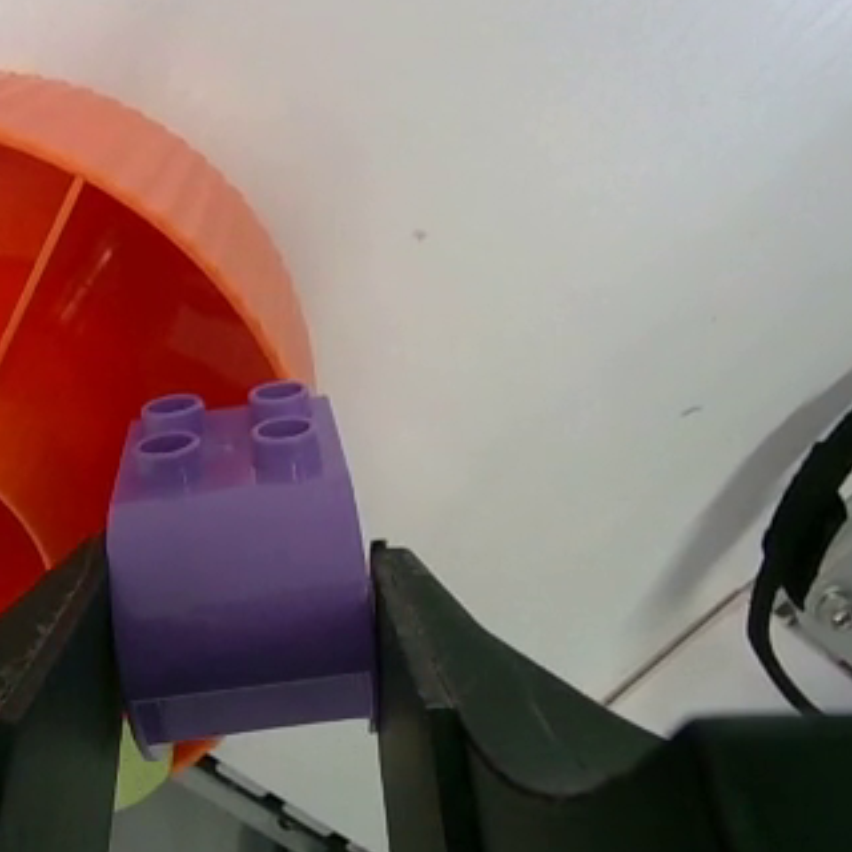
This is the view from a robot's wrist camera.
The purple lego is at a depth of 0.135 m.
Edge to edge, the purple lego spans 0.032 m.
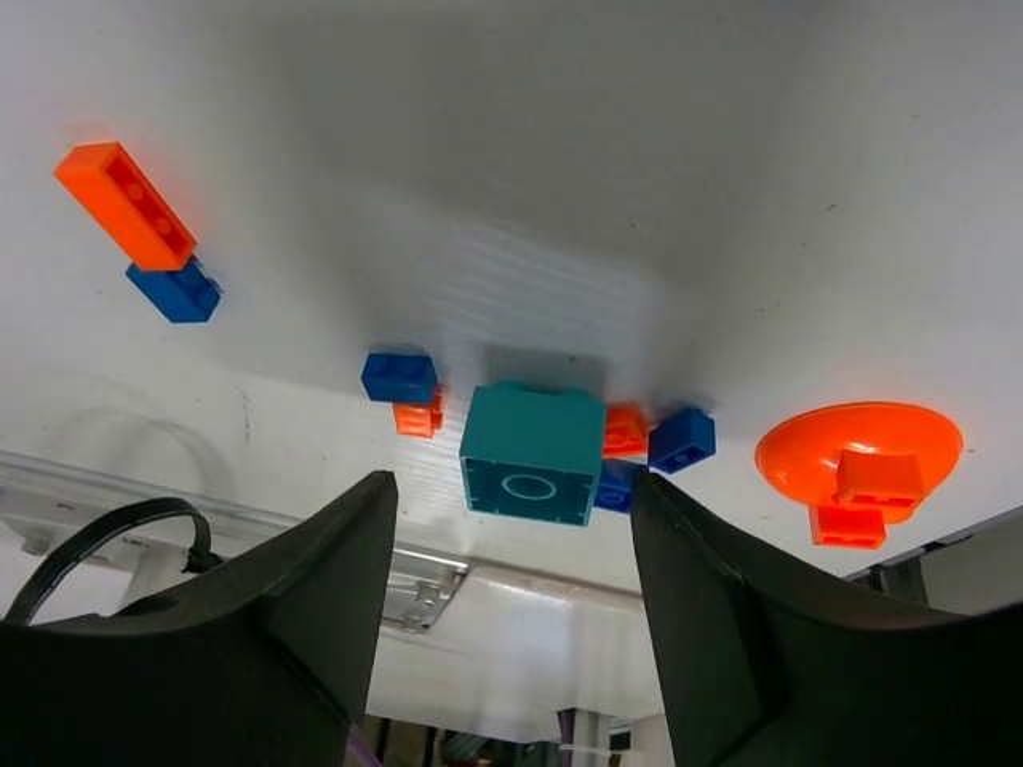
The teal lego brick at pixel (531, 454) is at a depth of 0.138 m.
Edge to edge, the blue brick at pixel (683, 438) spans 0.012 m.
